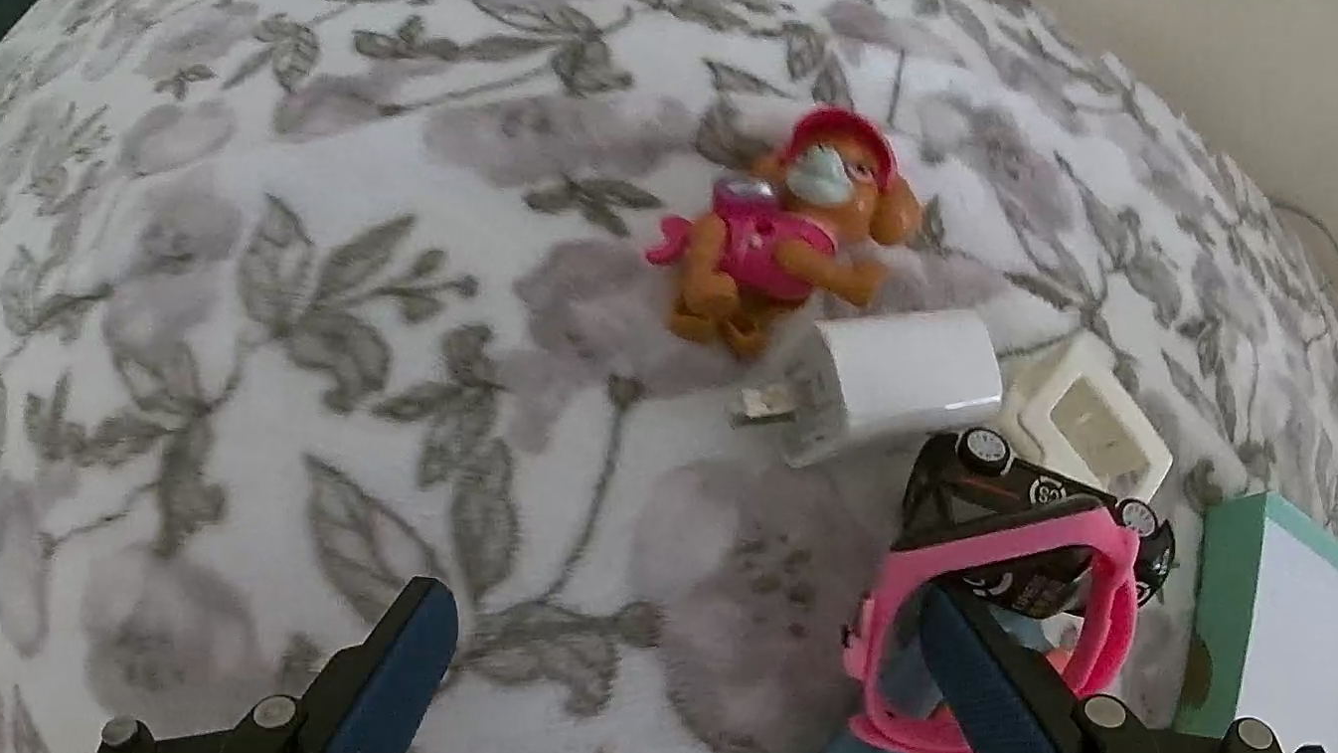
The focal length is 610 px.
**Is the white plug at (886, 386) nearer the camera than the flowery blanket at (288, 331), or is it the reverse?
1. the white plug
2. the flowery blanket**
1.

**How much jaw opening does the white plug at (886, 386) require?
1. 25 mm
2. 40 mm**
1.

**Between the flowery blanket at (288, 331) and the little dog toy at (786, 232), how far is it?
1. 137 mm
2. 209 mm
3. 484 mm
4. 318 mm**
1.

